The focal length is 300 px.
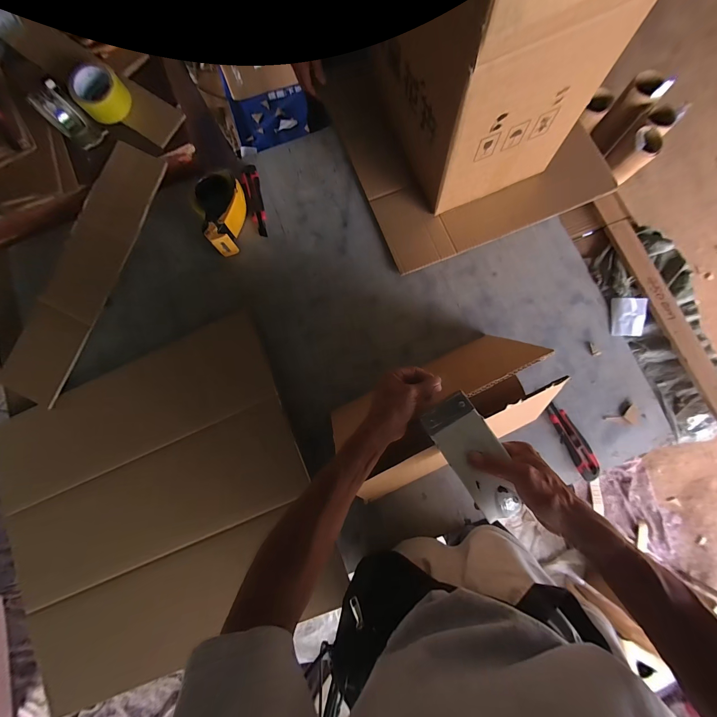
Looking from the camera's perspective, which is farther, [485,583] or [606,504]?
[606,504]

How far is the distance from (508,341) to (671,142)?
2071mm

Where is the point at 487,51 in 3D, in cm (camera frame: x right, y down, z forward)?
(15.3, -36.4, 35.8)

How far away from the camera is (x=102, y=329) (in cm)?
64.2

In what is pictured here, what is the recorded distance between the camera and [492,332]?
0.64 metres

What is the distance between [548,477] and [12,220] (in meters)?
1.05

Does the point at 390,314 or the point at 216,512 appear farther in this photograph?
the point at 216,512

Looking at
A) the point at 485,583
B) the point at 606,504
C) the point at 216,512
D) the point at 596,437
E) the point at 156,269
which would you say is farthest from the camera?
the point at 606,504

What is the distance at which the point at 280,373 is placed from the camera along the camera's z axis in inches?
23.75

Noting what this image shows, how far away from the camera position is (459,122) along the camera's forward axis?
44.8 cm

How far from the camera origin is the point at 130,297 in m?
0.65

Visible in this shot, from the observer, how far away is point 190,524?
0.71 m

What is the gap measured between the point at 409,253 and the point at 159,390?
0.68 meters

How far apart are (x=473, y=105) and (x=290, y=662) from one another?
68.0cm

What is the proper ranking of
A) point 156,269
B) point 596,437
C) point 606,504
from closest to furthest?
point 596,437, point 156,269, point 606,504

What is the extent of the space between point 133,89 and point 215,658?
977 mm

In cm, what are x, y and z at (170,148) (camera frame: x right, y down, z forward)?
(-39.8, -44.3, 63.9)

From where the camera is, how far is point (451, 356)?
571mm

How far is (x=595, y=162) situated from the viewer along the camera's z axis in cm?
65.6

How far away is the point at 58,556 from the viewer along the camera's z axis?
57.0cm

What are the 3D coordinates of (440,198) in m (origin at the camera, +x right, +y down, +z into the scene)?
(0.165, -0.322, 0.611)

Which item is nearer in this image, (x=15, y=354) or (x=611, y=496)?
(x=15, y=354)

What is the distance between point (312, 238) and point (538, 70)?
45.6 cm
